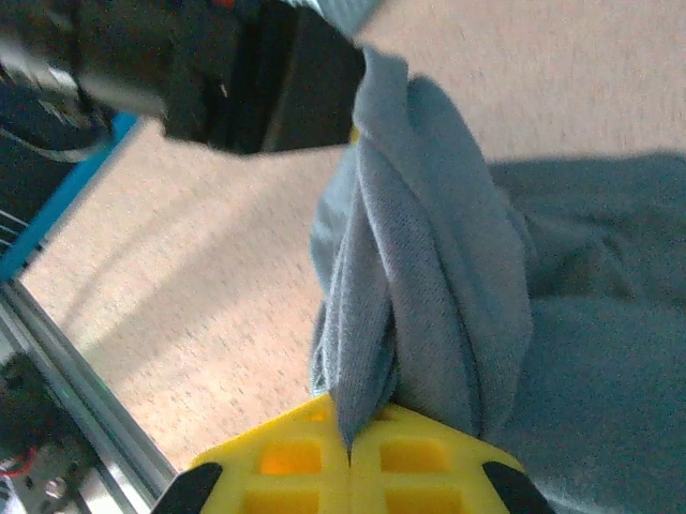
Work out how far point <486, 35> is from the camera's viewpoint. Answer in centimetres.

The depth is 40.6 centimetres.

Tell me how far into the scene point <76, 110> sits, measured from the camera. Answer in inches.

Estimated at 6.1 inches.

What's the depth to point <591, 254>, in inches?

Around 9.3 inches.

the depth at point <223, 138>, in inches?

Point <223, 138> sits about 6.5 inches away.

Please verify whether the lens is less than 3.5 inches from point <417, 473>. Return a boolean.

True

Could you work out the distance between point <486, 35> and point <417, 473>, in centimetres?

The distance is about 44.6 centimetres.

